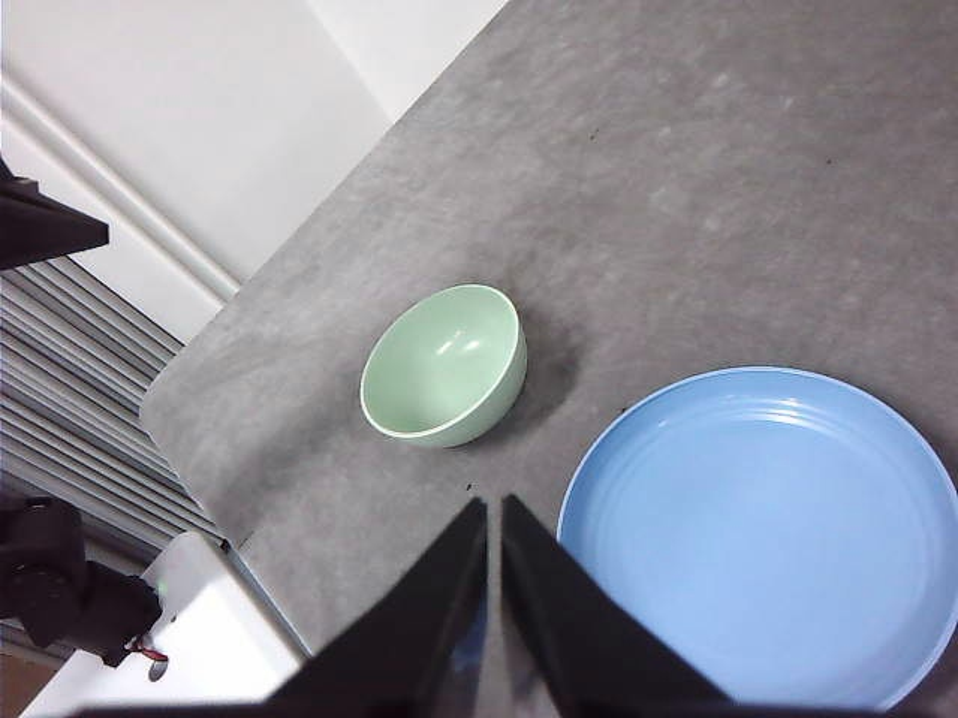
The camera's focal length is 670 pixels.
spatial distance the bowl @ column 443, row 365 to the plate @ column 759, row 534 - 28.5cm.
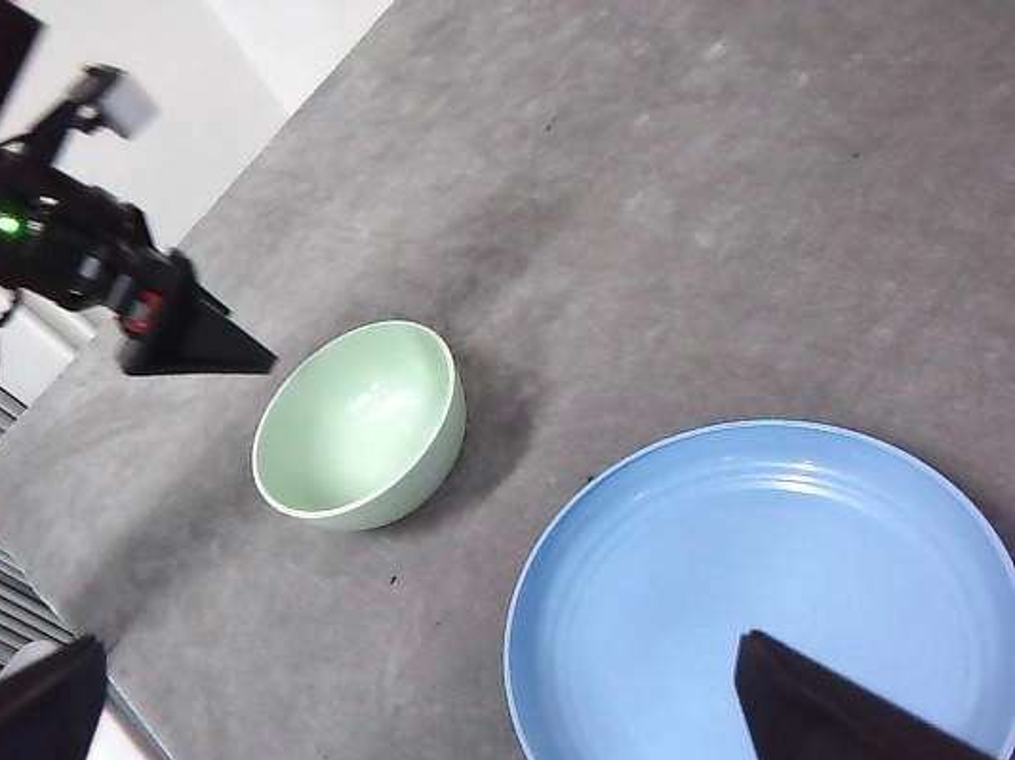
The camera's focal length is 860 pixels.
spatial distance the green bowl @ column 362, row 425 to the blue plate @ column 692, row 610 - 25.1cm.
